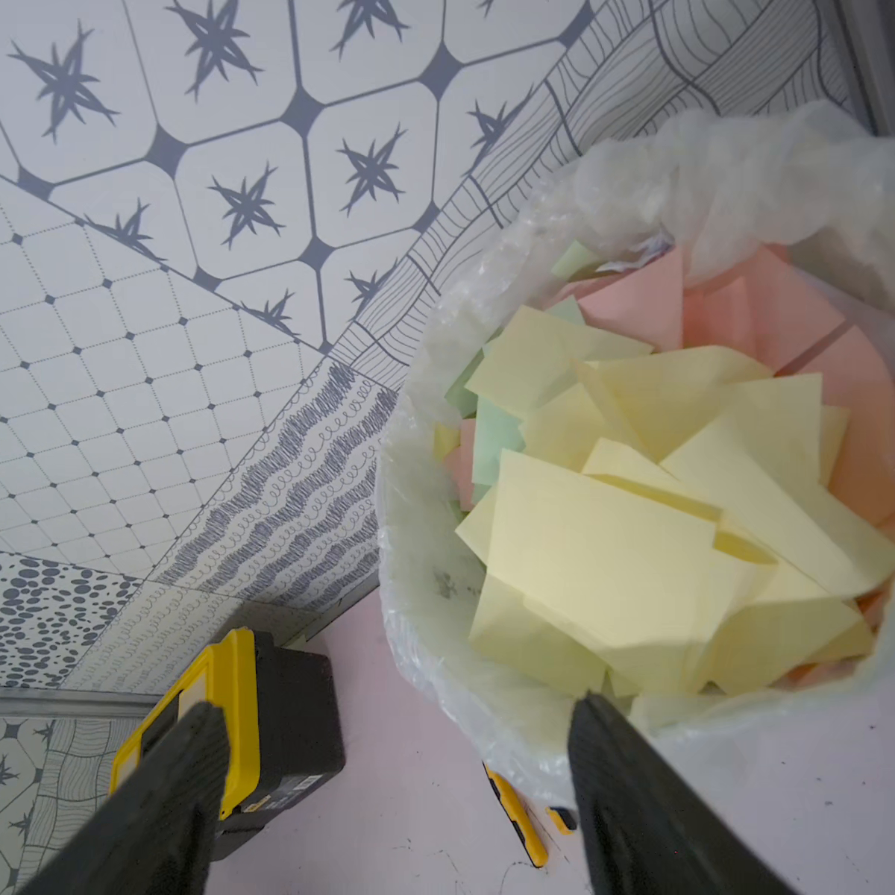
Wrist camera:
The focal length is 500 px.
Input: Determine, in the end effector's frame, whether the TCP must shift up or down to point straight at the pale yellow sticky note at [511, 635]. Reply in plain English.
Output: Move the gripper down.
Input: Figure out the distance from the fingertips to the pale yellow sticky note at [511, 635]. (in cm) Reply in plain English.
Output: It measures 11.5 cm.
